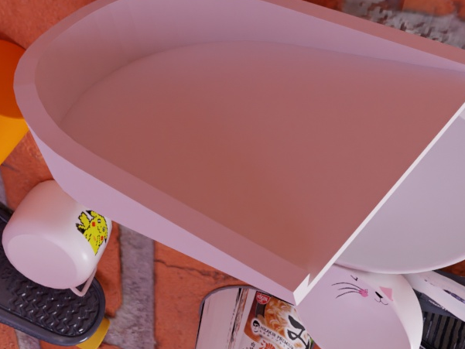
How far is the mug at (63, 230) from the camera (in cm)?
69.3
